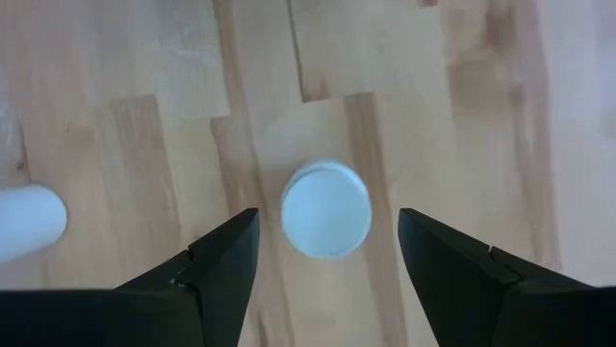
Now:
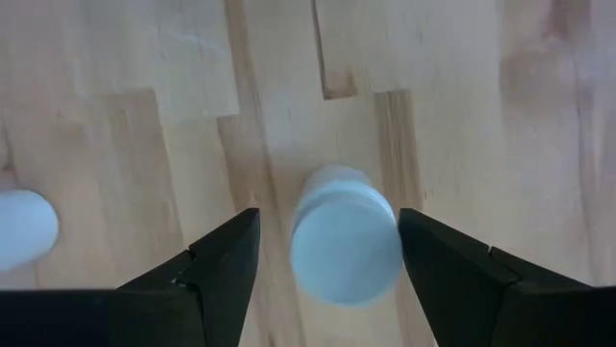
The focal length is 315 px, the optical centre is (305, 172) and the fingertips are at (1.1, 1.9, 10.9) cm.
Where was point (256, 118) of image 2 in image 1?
[245, 118]
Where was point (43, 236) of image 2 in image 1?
[52, 227]
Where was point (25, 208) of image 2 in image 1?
[36, 202]
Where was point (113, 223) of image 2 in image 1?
[117, 214]
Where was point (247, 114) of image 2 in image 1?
[237, 115]
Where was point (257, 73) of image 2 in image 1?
[245, 80]
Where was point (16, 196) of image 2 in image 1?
[28, 191]
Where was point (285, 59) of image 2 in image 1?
[268, 68]
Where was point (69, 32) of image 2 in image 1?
[81, 47]
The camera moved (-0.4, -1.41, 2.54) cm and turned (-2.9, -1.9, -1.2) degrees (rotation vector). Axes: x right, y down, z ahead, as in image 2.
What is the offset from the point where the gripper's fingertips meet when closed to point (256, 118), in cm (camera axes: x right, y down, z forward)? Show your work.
Match in image 1: (245, 118)
Lens distortion: small
With the camera's turn undone = (245, 118) rotated by (2.9, 1.9, 1.2) degrees = (257, 101)
Parallax in y = 101 - 118 = -17 px
Pixels from centre = 101 - 172 = -71 px
Depth = (focal length × move down - pixels from centre × move ahead) / parallax = (315 × (-1.41) - (-71) × 2.54) / (-17) = (-444.15 - (-180.34)) / (-17) = -263.81 / (-17) = 15.5 cm
Right of the camera = (x - centre x) × depth / focal length = (256 - 305) × 15.5 / 315 = -2.4 cm
Down from the camera = (y - centre y) × depth / focal length = (118 - 172) × 15.5 / 315 = -2.7 cm
From the fingertips = (right, down, depth) - fingertips = (-2.4, -2.7, 15.5) - (1.1, 1.9, 10.9) = (-3.5, -4.6, 4.6) cm
Between the fingers? no
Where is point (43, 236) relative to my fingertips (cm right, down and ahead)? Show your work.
Match in image 1: (52, 227)
Lens distortion: small
With the camera's turn undone = (52, 227) rotated by (2.9, 1.9, 1.2) degrees = (70, 205)
Parallax in y = 205 - 236 = -31 px
Pixels from centre = 205 - 172 = 33 px
Depth = (focal length × move down - pixels from centre × move ahead) / parallax = (315 × (-1.41) - 33 × 2.54) / (-31) = (-444.15 - 83.82) / (-31) = -527.97 / (-31) = 17.0 cm
Right of the camera ≈ -14.3 cm
Down from the camera ≈ 3.5 cm
From the fingertips = (right, down, depth) - fingertips = (-14.3, 3.5, 17.0) - (1.1, 1.9, 10.9) = (-15.4, 1.6, 6.1) cm
Between the fingers? no
